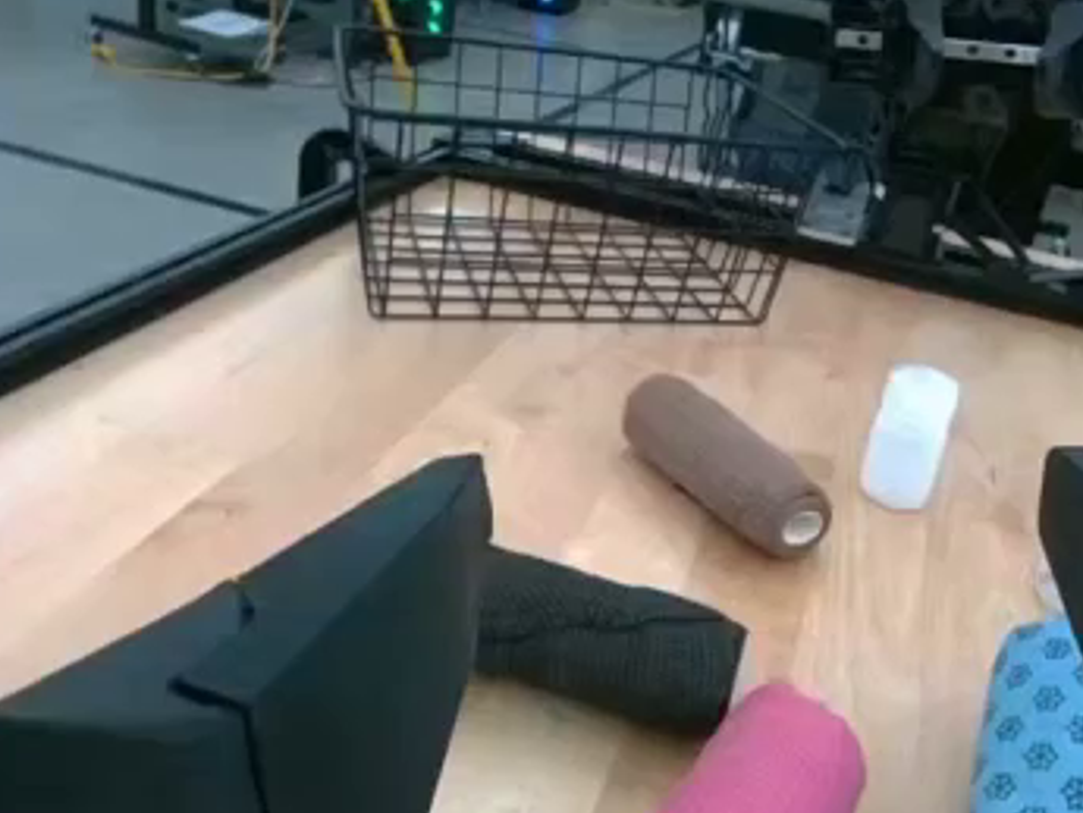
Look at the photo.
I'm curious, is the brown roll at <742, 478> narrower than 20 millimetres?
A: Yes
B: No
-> B
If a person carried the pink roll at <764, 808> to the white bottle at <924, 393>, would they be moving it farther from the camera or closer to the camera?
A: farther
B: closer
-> A
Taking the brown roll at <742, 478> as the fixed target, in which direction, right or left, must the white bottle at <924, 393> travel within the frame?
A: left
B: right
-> A
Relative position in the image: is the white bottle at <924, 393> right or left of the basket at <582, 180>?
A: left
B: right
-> B
